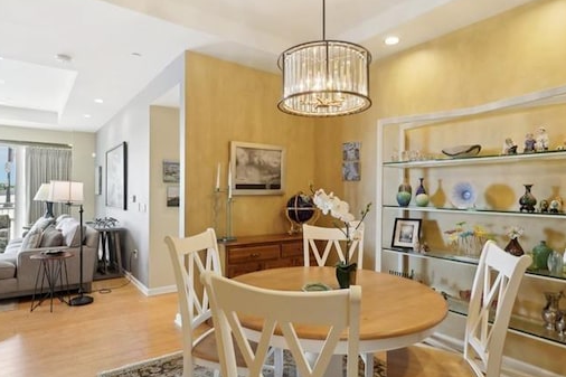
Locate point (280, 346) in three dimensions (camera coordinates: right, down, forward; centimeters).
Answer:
(-1, 58, 126)

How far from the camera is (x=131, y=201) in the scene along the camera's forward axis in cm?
495

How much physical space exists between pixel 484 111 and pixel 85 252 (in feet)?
14.7

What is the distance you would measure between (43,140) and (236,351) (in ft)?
24.1

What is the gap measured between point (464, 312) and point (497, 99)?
1605 mm

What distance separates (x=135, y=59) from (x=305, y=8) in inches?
73.4

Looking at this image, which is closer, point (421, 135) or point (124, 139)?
point (421, 135)

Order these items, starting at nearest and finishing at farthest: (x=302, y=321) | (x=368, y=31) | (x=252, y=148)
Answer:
1. (x=302, y=321)
2. (x=368, y=31)
3. (x=252, y=148)

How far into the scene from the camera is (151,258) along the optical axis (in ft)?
14.0

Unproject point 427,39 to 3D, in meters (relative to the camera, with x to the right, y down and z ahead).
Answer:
(1.28, -1.32, 3.03)

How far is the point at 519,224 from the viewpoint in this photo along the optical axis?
2414 mm

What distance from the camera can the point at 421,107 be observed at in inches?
122

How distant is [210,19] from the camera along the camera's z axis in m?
2.99

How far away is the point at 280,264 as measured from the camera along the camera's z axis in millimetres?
3390

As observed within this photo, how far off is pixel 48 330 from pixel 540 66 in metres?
4.54

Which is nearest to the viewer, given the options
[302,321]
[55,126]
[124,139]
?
[302,321]

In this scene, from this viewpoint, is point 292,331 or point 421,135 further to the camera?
point 421,135

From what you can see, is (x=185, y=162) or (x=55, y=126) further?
(x=55, y=126)

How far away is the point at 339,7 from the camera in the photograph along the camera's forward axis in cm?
287

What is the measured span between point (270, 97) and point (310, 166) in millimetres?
931

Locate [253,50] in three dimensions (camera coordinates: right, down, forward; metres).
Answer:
(-0.28, -1.31, 3.31)

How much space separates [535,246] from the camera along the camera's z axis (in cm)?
231

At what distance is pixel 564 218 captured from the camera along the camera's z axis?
2088 millimetres
